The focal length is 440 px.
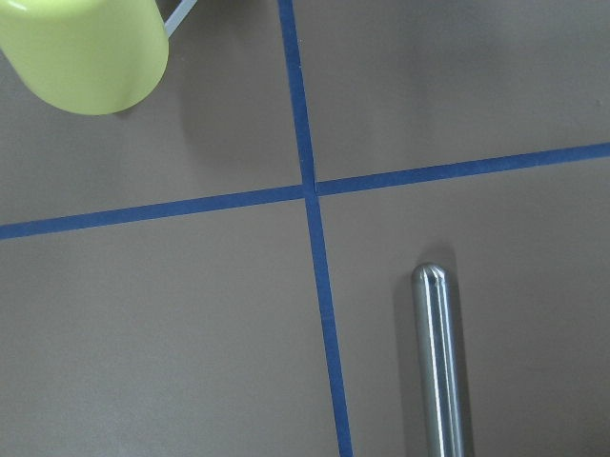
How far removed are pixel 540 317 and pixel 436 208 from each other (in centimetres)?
11.2

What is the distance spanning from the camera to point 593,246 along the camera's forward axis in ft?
1.03

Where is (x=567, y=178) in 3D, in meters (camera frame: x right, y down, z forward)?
(0.184, -0.037, 0.310)

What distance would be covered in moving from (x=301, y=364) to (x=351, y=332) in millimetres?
43

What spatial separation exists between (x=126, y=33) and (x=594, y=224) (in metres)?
0.32

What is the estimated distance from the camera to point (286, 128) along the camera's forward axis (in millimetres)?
305

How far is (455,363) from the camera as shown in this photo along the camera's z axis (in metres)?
0.32

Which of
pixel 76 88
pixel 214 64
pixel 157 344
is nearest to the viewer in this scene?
pixel 76 88

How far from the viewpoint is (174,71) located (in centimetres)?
30.1

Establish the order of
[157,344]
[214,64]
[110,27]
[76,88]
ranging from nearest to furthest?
[110,27], [76,88], [214,64], [157,344]

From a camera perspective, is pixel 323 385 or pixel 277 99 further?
pixel 323 385

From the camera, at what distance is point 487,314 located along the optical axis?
0.32 m

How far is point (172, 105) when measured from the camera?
303 millimetres

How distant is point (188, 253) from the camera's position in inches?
12.37

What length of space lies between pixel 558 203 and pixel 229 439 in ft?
0.96

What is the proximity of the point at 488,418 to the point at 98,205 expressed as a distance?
1.058 ft

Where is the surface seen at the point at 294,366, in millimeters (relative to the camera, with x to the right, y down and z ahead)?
(-8, 99, 323)

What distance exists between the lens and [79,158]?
12.08 inches

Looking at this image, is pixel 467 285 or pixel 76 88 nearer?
pixel 76 88

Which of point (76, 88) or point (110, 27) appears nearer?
point (110, 27)

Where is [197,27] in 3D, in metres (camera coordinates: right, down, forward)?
(-0.072, -0.137, 0.298)

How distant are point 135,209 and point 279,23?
0.16 metres

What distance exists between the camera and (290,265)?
0.32 metres
